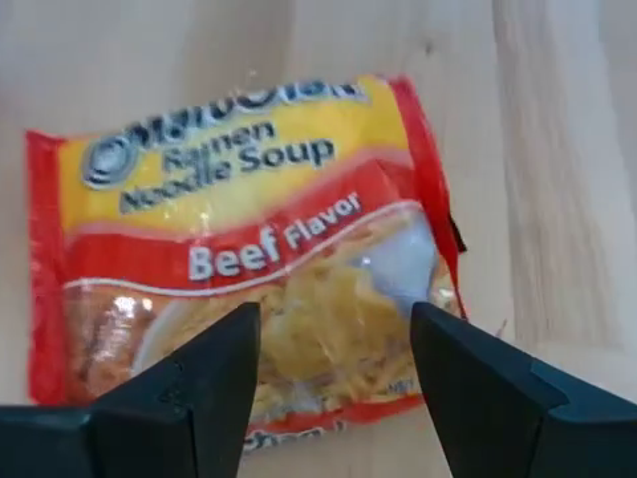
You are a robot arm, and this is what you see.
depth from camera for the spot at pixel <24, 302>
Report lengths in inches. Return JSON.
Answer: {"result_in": 6.1}
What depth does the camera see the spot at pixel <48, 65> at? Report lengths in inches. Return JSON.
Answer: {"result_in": 7.7}
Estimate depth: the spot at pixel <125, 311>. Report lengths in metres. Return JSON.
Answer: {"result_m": 0.121}
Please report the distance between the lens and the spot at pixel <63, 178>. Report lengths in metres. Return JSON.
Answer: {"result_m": 0.141}
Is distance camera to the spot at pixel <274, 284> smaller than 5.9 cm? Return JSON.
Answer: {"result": false}
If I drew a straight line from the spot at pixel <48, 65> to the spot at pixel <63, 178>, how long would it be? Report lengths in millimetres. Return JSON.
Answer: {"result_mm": 92}
